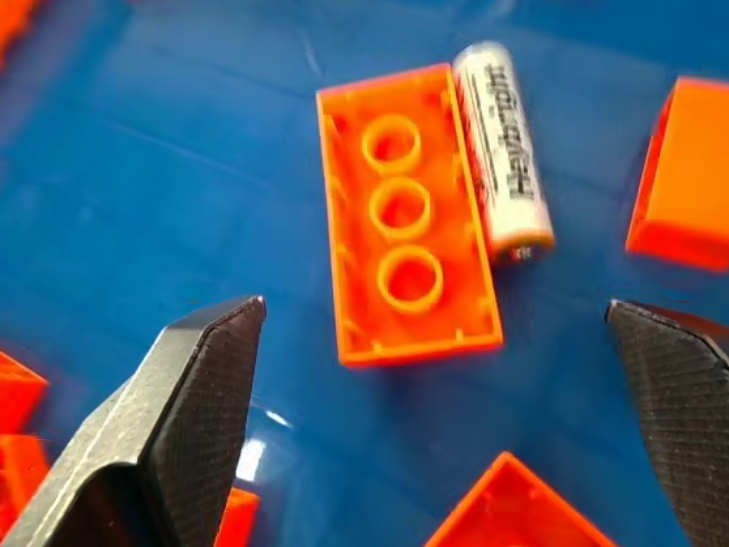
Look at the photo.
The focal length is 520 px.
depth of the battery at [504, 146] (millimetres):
112
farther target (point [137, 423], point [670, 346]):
point [670, 346]
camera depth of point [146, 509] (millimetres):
60
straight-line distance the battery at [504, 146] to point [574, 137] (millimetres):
27
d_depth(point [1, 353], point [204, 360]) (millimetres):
60
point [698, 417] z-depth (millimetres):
75
